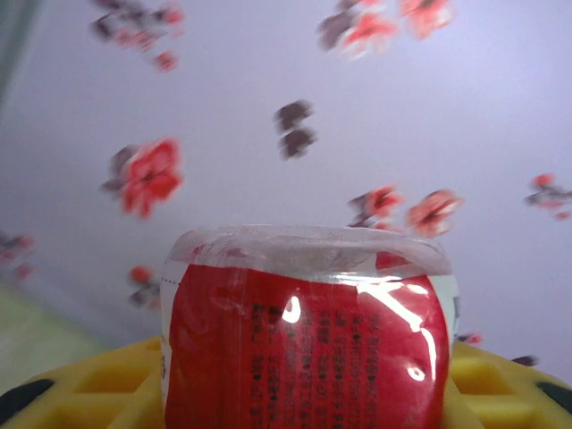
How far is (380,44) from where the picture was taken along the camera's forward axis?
1.243ft

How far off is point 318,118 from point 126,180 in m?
0.26

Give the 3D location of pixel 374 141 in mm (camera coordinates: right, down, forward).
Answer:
(104, -86, 415)

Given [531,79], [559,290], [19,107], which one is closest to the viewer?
[531,79]

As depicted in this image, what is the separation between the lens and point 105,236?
1.567 ft

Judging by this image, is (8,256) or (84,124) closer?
(84,124)

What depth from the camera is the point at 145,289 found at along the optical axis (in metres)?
0.50

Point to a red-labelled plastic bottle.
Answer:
[304, 340]

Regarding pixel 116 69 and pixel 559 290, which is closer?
pixel 116 69

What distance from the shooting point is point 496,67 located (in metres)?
0.38

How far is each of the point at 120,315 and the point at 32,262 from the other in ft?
0.47

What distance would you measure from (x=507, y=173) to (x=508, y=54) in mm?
134

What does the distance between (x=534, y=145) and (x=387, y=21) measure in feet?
0.73

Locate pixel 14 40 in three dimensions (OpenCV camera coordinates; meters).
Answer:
(-0.302, -0.193, 0.387)

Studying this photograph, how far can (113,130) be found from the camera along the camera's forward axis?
42.7 cm

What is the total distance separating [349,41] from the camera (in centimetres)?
38.0

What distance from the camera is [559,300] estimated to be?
469 mm

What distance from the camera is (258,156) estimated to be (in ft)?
1.41
